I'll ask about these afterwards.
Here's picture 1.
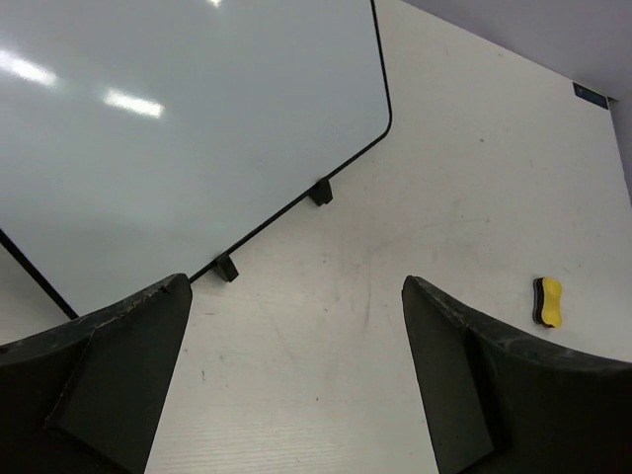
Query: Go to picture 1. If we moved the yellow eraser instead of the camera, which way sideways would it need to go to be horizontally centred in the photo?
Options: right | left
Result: left
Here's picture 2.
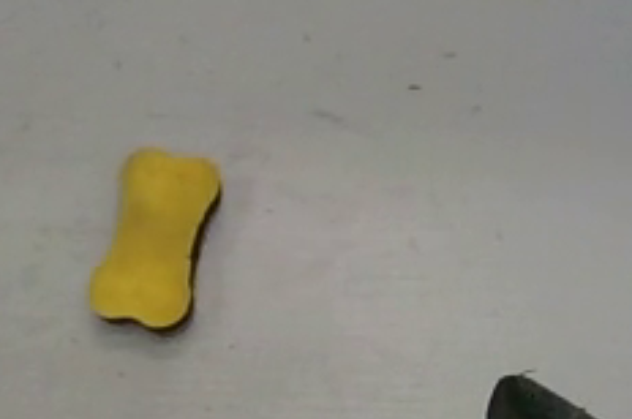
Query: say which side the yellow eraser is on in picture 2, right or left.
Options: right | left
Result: left
